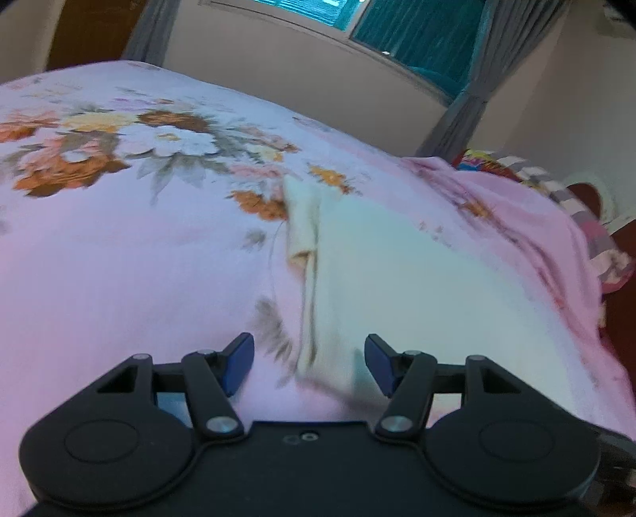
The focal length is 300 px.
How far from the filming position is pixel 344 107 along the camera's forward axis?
1.463 metres

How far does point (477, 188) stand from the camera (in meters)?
0.712

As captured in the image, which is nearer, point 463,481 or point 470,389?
point 463,481

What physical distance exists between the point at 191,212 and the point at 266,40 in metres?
1.573

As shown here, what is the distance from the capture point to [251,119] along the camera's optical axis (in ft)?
1.790

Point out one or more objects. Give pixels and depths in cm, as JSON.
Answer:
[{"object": "pink floral bedsheet", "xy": [119, 271], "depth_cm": 14.5}]

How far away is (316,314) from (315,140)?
0.515 metres

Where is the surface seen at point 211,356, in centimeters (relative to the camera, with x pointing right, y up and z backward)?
(-3.8, -3.2, -10.3)

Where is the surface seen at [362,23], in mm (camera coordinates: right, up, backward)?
(286, 1420, -1233)

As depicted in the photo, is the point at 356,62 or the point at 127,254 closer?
the point at 127,254

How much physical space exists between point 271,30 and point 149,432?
1.763 m

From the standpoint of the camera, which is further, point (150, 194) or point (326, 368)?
point (150, 194)

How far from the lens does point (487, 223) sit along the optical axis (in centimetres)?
64.3

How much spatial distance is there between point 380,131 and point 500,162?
88.2cm

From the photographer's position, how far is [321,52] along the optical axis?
1.279 m

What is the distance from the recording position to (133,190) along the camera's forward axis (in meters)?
0.206

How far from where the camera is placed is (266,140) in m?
0.450

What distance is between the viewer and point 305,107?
1459 millimetres
